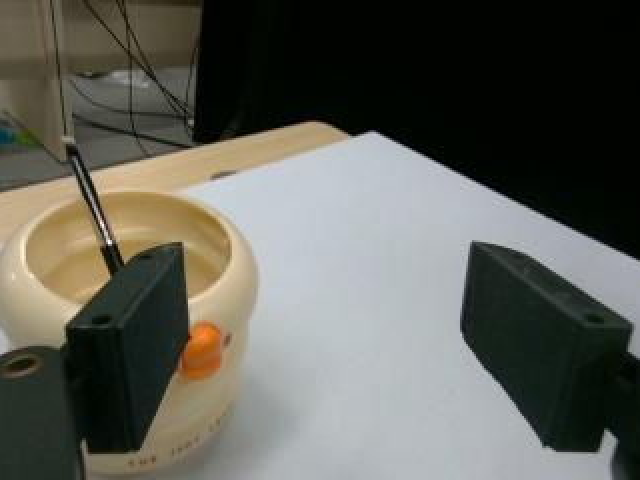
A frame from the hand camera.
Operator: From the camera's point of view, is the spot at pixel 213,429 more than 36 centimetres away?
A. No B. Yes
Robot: A
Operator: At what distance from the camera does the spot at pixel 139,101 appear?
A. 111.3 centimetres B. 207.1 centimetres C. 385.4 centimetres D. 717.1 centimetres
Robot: B
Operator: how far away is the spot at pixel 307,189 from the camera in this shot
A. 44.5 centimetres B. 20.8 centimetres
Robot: A
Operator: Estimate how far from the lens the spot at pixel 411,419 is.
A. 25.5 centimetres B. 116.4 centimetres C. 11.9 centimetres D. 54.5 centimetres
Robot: A
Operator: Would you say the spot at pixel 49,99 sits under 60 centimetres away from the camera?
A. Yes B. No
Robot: B
